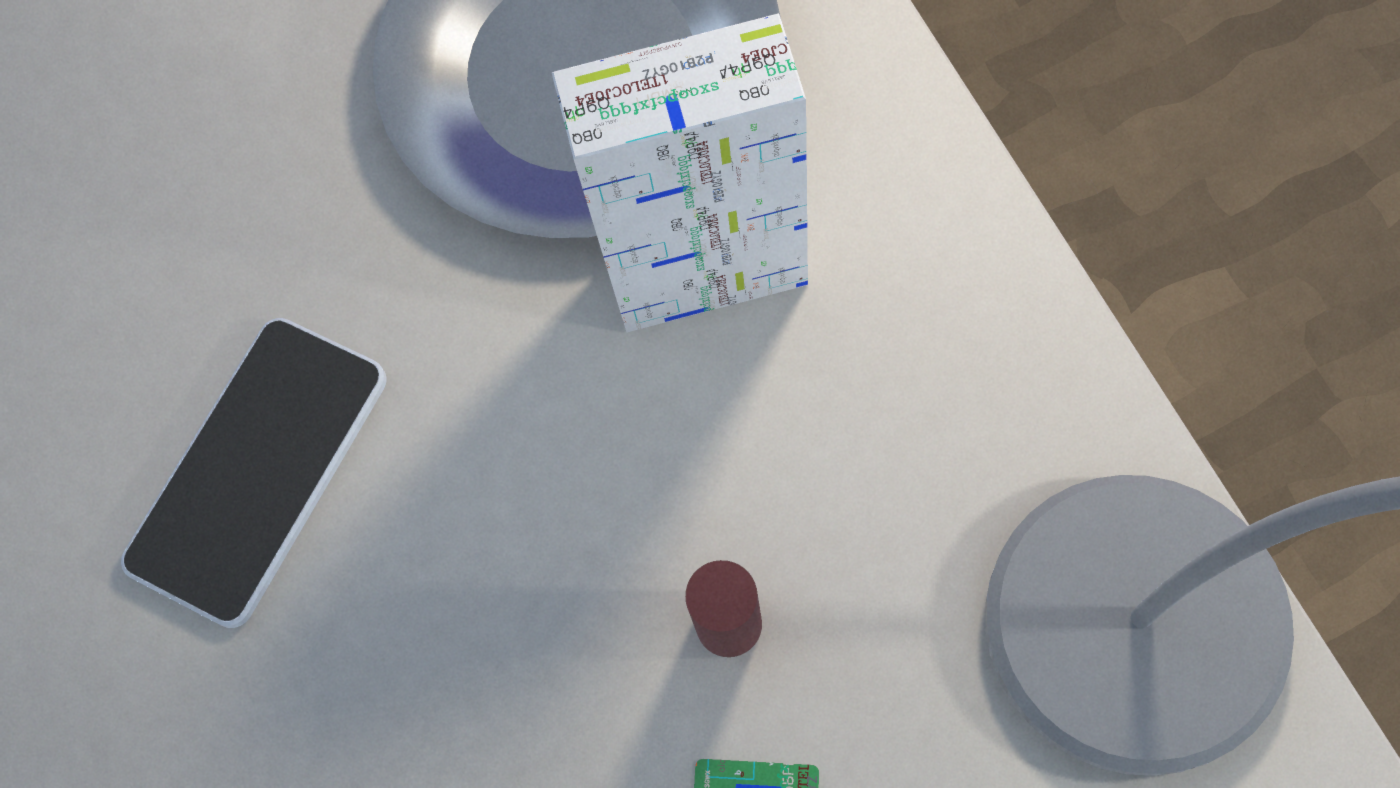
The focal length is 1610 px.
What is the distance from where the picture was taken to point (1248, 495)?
1.495m

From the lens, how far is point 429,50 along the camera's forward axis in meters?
0.819

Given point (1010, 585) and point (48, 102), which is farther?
point (48, 102)

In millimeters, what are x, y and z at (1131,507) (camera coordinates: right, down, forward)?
(190, 50, 711)

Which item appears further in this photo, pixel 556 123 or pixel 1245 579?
pixel 556 123

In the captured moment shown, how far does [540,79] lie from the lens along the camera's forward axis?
2.681ft

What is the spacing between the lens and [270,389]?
76.8 cm

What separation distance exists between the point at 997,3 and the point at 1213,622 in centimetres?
111.4

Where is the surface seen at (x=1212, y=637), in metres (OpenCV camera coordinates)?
(0.220, 0.104, 0.691)

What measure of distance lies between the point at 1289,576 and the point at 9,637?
1.122 m

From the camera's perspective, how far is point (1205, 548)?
70.3 centimetres

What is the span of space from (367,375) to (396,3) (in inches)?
7.73

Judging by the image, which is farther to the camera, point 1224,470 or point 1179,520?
point 1224,470

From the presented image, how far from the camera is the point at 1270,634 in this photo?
689 mm

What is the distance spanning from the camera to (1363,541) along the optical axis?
4.837 feet

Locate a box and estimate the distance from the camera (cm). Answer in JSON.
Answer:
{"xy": [693, 169], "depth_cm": 63.5}

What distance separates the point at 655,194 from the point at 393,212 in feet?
0.679

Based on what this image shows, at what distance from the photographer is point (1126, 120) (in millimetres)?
1628
